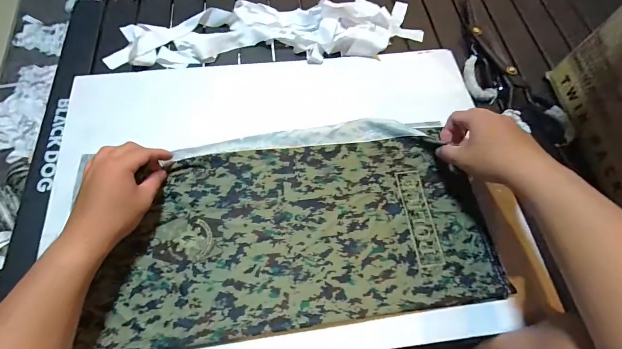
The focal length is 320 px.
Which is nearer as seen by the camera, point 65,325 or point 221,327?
point 65,325

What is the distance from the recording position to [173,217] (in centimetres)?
39.8

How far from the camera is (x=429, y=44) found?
578 mm

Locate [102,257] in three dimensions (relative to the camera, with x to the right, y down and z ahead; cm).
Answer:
(-21.3, 8.5, 31.5)

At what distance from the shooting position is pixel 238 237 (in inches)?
15.63

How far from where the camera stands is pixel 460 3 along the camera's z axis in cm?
63.5

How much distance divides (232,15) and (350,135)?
30.4cm

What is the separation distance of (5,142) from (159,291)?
922mm

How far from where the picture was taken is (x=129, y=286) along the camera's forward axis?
0.36m

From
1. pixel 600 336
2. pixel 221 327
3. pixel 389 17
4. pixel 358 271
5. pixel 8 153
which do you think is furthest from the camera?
pixel 8 153

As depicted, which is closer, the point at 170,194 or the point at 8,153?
the point at 170,194

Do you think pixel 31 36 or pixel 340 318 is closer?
pixel 340 318

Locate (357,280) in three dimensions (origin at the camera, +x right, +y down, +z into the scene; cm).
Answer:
(5.5, 12.7, 39.2)

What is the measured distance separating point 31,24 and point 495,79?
1.45 metres

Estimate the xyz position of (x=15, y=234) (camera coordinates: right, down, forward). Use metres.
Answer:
(-0.373, 0.076, 0.381)

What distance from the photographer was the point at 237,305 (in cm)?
36.7

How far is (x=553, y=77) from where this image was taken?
0.55 metres

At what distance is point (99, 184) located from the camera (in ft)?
1.06

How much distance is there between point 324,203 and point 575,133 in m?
0.41

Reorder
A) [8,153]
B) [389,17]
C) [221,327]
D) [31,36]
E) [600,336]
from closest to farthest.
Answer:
[600,336]
[221,327]
[389,17]
[8,153]
[31,36]

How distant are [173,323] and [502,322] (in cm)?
37.1

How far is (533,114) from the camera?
0.53 metres

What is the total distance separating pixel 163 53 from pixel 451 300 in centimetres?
54.5
